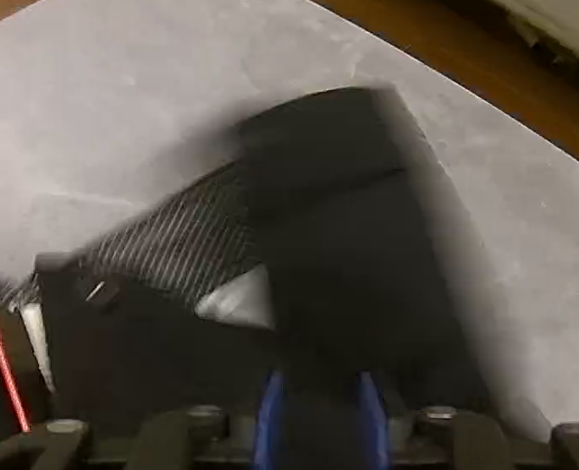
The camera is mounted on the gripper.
Prompt: Roughly how far is point (161, 34) from point (383, 13) in the actual scene (inches)?
Response: 40.8 inches

Prompt: Is the distance from the camera to point (219, 151) greater than the distance to point (481, 17)? (Y/N)
Response: N

Prompt: For point (383, 13) and point (39, 46), which is farther from the camera?
Response: point (383, 13)

Prompt: Estimate the camera's range to point (161, 34). Report lengths in inches.
Response: 14.9 inches

Prompt: Is the distance from the camera to point (48, 243) smaller than the distance from the camera to point (472, 124)? (Y/N)
Response: Y

